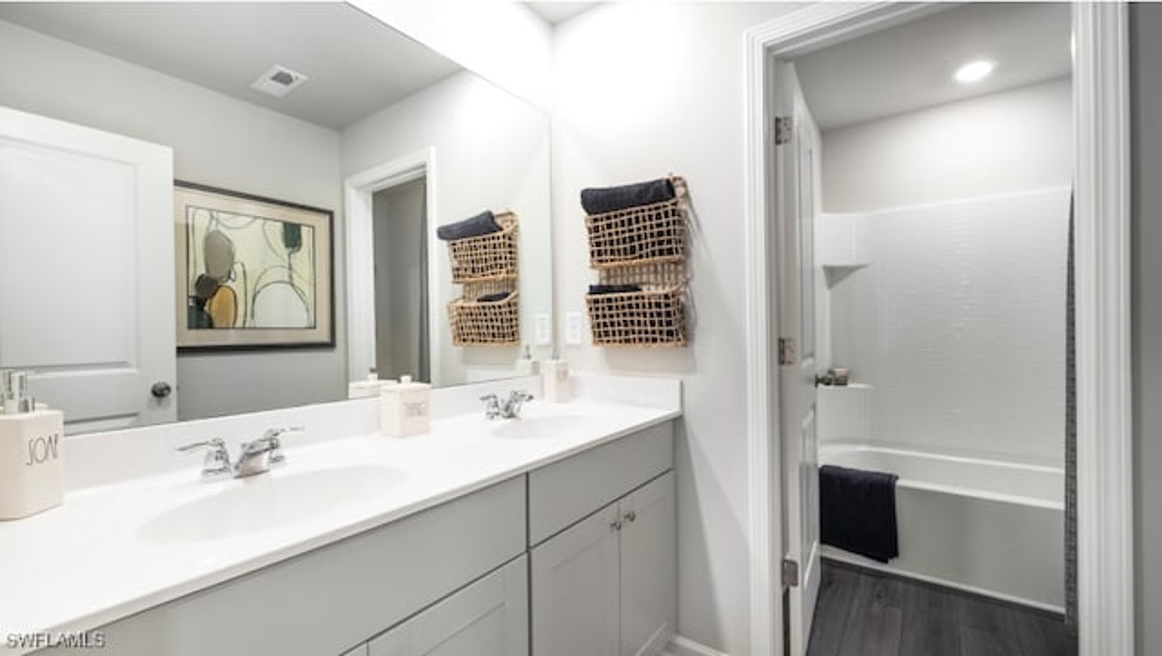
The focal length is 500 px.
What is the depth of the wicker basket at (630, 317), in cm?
172.2
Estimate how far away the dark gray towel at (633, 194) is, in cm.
172.1
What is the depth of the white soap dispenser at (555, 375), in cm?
189.6
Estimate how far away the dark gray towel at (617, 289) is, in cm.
179.8
